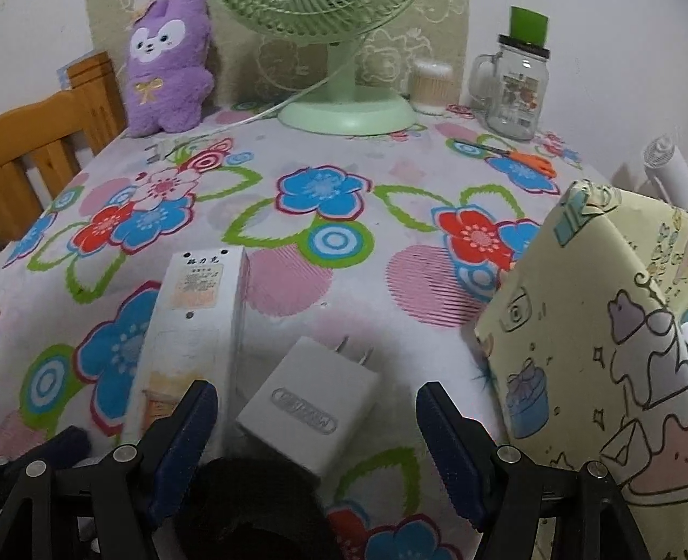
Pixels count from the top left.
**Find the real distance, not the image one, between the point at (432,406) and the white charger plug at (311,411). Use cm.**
They're about 4.4cm apart.

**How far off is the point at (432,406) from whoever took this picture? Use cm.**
I'd say 9.4cm.

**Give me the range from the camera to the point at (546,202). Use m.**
The camera is 0.269m from the point at (546,202).

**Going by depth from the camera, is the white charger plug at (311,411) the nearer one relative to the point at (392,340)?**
Yep

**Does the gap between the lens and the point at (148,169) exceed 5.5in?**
Yep

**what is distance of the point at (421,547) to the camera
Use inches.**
3.7in or so.

